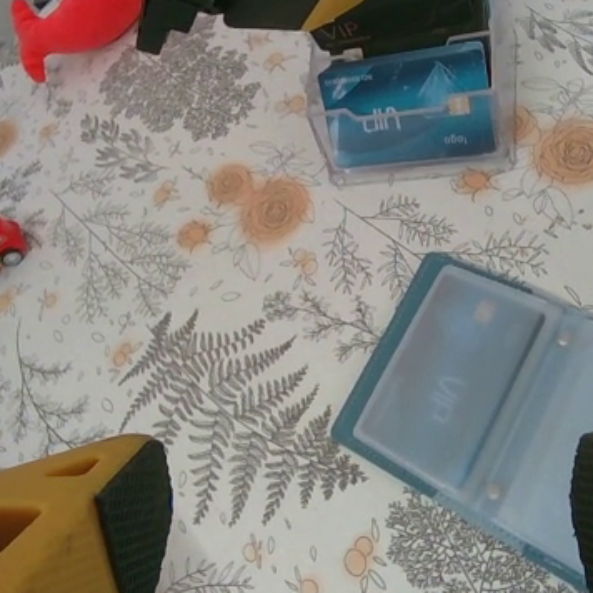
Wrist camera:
<question>To center the gripper on the pocketed card at pixel (453, 387), go left or right?</question>
<answer>Right</answer>
<question>After a 0.081 meters push forward along its pointing axis, is the end effector still shy of the pocketed card at pixel (453, 387)?</question>
<answer>Yes</answer>
